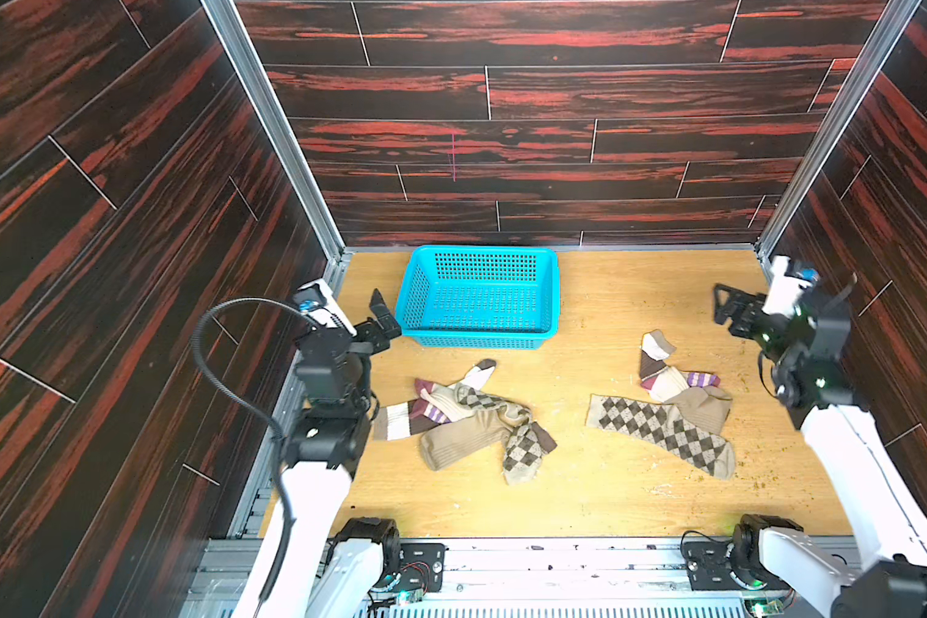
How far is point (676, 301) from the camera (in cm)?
111.2
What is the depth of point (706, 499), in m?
0.829
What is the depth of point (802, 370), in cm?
58.8
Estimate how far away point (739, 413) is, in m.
0.928
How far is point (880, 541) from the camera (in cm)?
42.2
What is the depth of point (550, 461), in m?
0.876
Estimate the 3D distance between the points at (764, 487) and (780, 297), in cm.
39.7
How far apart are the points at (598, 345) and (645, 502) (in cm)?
34.1
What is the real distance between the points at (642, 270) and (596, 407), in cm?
41.3
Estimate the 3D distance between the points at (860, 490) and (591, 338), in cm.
62.4
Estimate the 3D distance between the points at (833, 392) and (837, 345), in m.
0.061
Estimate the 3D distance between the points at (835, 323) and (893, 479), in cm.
18.2
